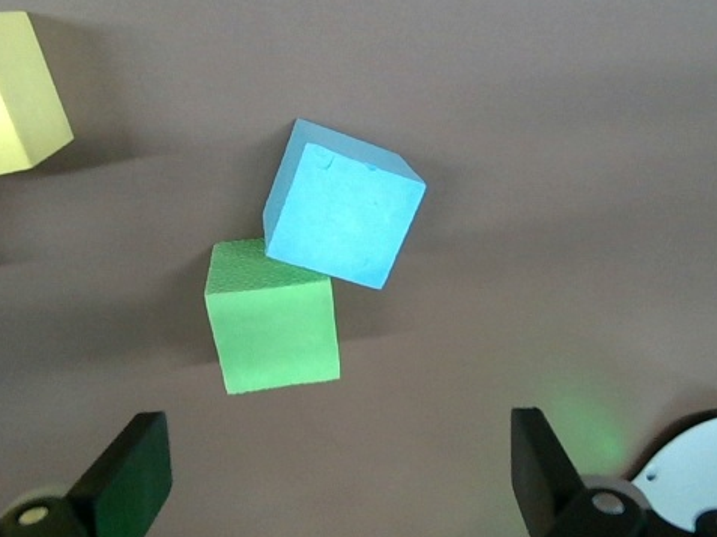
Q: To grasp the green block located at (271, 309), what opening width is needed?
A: 58 mm
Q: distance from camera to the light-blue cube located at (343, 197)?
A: 269 mm
